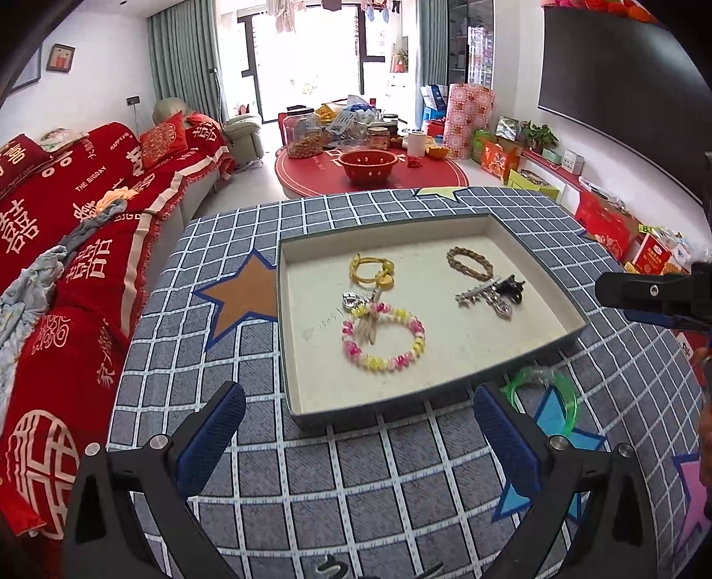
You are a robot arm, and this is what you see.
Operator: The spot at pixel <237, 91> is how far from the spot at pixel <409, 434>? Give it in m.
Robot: 4.708
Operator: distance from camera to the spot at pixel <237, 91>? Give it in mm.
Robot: 2919
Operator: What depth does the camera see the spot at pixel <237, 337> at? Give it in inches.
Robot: 10.0
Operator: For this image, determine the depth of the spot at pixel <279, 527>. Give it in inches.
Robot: 5.5
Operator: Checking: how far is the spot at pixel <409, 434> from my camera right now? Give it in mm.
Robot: 188
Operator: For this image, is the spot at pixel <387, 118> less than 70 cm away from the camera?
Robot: No
